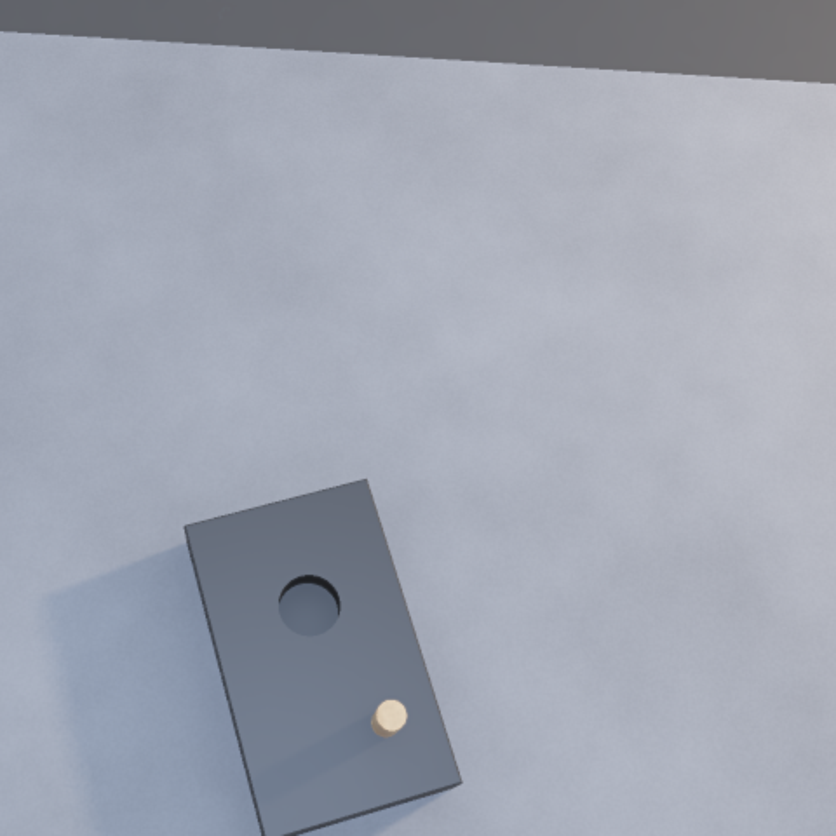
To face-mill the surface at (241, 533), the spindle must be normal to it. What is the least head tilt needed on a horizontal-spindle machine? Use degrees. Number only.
90
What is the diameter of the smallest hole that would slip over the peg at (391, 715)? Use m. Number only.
0.007
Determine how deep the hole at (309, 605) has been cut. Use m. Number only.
0.009
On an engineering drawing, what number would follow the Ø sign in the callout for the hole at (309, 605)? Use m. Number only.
0.015
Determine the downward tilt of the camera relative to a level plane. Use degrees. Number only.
68
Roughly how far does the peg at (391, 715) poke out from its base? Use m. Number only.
0.013
